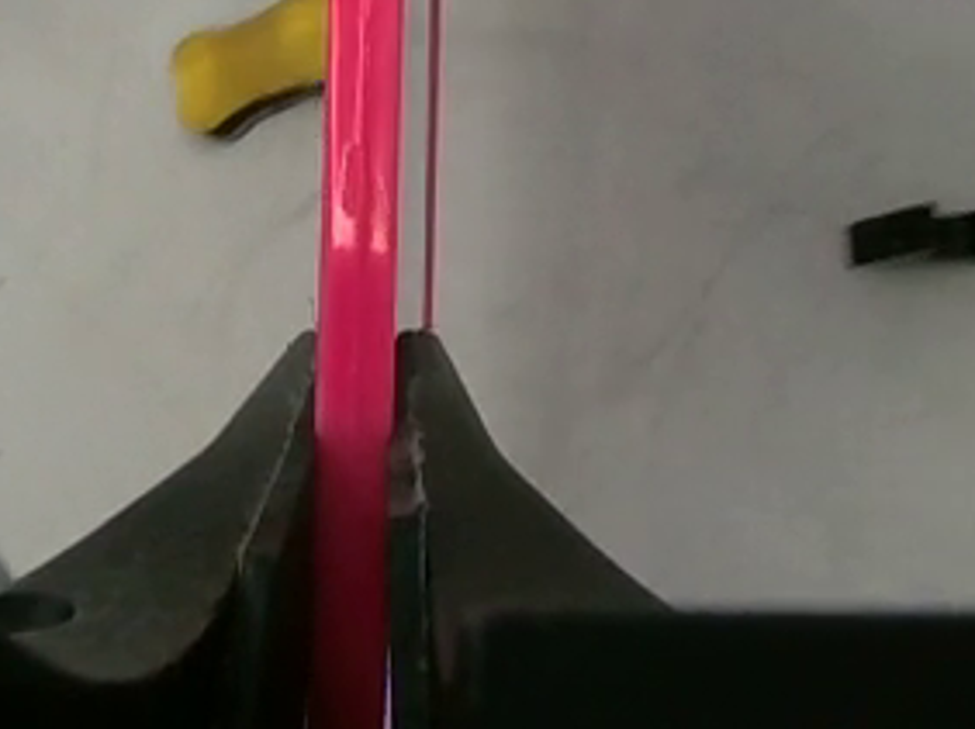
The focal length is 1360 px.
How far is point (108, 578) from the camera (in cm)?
8.0
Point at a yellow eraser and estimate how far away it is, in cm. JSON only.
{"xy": [236, 70], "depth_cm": 49.3}
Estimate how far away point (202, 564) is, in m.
0.083
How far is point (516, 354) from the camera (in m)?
0.446
